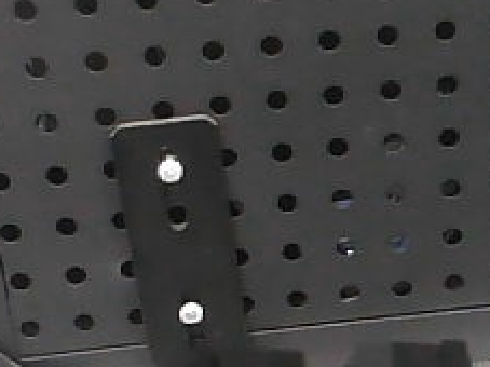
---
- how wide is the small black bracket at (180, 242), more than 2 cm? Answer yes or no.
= Yes
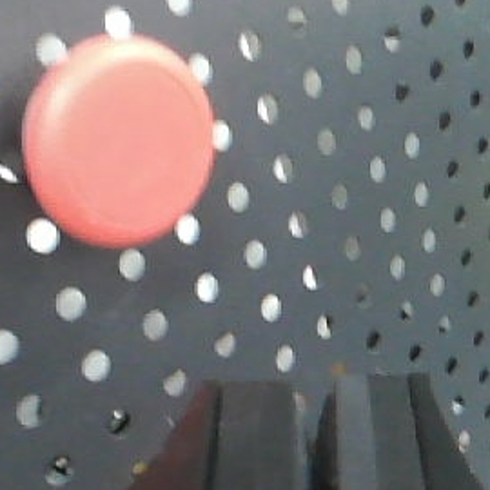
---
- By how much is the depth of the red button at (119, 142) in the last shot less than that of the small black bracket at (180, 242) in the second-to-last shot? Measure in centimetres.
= 13.7
